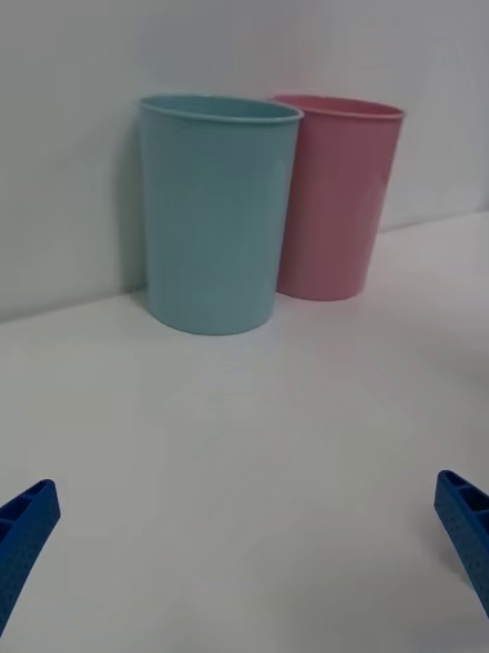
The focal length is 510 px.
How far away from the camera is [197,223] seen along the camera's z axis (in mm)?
497

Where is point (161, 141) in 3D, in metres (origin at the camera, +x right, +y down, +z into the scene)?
(-0.076, -0.170, 0.473)

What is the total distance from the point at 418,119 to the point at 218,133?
0.513 metres

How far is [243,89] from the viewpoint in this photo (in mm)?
611

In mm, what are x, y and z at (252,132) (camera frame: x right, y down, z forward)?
(8, -173, 456)

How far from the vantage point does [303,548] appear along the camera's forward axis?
12.85 inches

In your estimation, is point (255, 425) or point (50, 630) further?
point (255, 425)

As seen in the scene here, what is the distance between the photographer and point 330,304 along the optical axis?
0.646m

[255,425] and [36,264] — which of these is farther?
[36,264]

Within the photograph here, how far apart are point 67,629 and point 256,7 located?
61.5cm

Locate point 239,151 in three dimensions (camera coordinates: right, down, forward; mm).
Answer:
(-4, -158, 463)

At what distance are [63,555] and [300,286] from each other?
43.0 cm

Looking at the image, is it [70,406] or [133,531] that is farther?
[70,406]

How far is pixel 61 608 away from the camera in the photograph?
0.922 feet

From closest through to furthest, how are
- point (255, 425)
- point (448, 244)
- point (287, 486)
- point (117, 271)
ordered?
point (287, 486)
point (255, 425)
point (117, 271)
point (448, 244)

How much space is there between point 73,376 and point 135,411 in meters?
0.081

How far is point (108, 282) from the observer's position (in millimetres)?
618

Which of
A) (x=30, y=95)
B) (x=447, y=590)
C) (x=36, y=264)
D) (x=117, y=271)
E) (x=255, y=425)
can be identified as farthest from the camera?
(x=117, y=271)

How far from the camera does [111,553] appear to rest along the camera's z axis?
31.5 centimetres

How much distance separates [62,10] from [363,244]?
398mm

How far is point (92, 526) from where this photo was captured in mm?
332

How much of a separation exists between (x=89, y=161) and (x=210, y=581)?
42.9 centimetres

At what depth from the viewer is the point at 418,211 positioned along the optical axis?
948 mm
